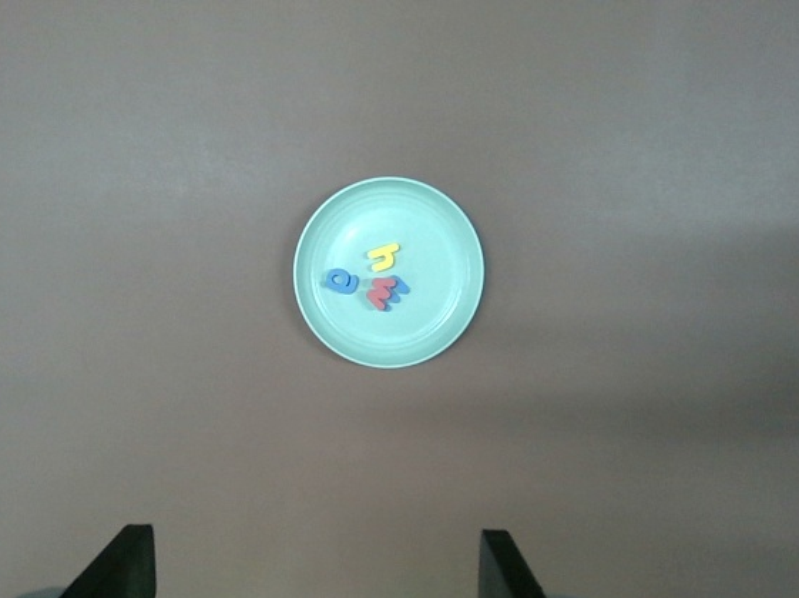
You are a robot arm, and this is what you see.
The real-world width of the green plate seen at (395, 326) is close to 0.199 metres.
